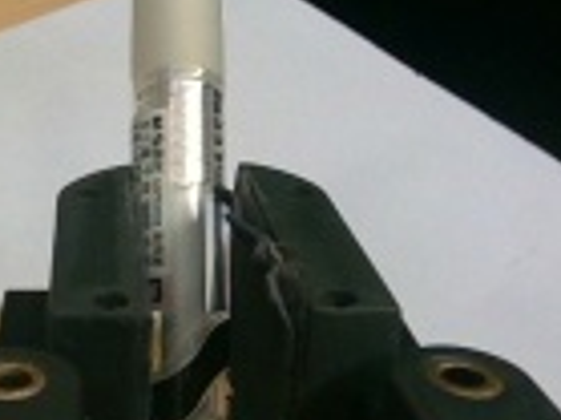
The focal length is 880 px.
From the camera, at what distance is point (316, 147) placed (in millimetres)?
373

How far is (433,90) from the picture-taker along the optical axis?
1.498 ft

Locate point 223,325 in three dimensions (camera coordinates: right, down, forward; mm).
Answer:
(-6, 12, 92)

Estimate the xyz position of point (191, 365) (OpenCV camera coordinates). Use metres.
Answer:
(-0.009, 0.016, 0.089)

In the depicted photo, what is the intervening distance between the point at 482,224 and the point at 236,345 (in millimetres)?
303

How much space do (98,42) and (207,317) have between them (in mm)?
292

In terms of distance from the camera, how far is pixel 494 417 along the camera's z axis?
0.070 m

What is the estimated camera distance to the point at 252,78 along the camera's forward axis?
1.287ft

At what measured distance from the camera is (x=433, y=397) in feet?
0.235

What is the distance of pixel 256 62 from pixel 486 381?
0.341 m

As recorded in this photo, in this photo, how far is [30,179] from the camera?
0.927 ft

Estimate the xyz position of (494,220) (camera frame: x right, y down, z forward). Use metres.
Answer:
(0.086, 0.004, 0.388)

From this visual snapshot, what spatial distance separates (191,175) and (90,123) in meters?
0.235

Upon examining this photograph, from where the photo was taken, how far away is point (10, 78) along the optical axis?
31.8 centimetres

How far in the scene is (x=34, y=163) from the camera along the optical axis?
0.949ft

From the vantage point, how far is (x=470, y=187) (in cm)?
39.9

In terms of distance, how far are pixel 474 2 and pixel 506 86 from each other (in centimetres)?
7.3
